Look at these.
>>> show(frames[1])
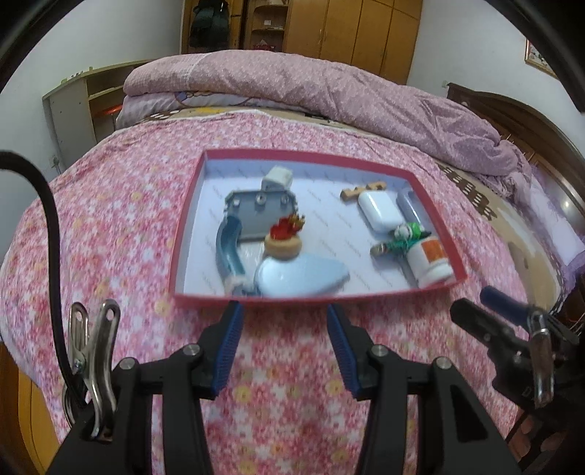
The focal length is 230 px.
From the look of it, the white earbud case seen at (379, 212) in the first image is 22.0cm from the camera.
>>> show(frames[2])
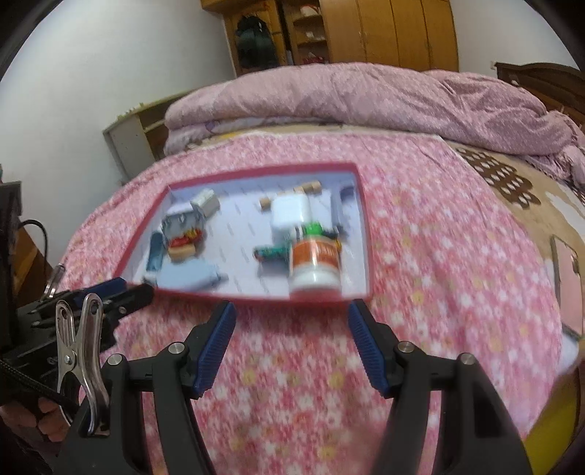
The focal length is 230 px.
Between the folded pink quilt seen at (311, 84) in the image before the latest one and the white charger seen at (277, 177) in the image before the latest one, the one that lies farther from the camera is the folded pink quilt.
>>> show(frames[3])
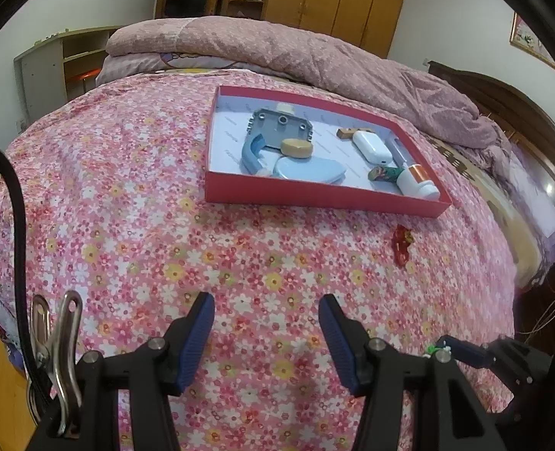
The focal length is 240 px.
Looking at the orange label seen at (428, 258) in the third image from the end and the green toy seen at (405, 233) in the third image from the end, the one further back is the green toy.
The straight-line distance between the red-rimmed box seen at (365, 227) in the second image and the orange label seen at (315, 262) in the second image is 6.9cm.
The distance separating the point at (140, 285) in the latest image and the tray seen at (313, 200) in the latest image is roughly 14.7cm.
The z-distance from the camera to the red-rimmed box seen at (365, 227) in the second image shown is 19.9cm.
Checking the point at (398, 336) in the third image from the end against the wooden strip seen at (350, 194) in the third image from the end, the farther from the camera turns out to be the wooden strip seen at (350, 194) in the third image from the end.
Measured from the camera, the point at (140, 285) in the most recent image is 13.0cm away.
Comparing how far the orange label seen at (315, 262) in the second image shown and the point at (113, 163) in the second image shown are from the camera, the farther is the point at (113, 163) in the second image shown.
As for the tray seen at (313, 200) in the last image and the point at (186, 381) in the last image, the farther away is the tray seen at (313, 200) in the last image.
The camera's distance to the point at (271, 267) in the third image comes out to 16.2cm.
